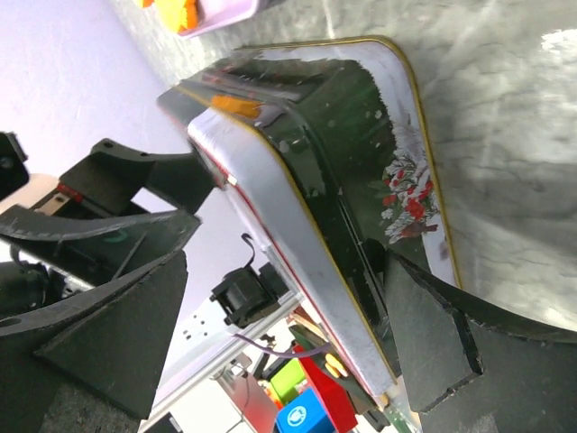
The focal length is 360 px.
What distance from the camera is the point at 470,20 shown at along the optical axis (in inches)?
3.61

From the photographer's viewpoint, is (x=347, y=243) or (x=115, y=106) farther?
(x=115, y=106)

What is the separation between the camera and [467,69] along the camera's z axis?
10.2 cm

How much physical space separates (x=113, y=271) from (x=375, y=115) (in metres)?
0.205

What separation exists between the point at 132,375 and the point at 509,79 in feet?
0.434

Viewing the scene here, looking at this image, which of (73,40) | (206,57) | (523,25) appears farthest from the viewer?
(73,40)

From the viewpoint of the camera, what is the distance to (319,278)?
0.128 metres

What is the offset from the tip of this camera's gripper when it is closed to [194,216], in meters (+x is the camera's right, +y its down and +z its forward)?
(-0.056, -0.017, 0.066)

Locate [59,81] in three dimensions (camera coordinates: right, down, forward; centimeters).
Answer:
(-45.1, -25.3, 66.7)

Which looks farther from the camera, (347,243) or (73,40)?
(73,40)

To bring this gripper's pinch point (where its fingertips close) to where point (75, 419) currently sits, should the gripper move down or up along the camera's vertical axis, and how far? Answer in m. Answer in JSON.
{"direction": "down", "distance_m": 0.027}

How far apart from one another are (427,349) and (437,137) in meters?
0.076

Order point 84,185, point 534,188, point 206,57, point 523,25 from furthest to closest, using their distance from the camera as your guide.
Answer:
point 206,57 > point 84,185 > point 534,188 > point 523,25

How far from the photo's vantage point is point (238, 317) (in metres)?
0.551

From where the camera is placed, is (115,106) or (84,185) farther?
(115,106)

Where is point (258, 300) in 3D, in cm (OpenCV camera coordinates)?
(-5.9, 13.7, 56.3)

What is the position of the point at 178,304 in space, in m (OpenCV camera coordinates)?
(-0.046, 0.035, 0.139)

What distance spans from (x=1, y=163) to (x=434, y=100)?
0.285 m

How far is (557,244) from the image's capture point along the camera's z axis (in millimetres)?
113

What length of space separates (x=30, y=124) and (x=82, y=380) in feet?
2.542

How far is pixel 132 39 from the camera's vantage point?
690mm

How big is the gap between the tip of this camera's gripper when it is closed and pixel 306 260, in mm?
28

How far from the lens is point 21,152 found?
263 mm

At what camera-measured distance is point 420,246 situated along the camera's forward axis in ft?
0.499

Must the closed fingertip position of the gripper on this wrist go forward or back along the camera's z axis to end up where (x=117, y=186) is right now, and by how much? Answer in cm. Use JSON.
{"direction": "forward", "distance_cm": 14.5}

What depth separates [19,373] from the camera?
0.061 metres
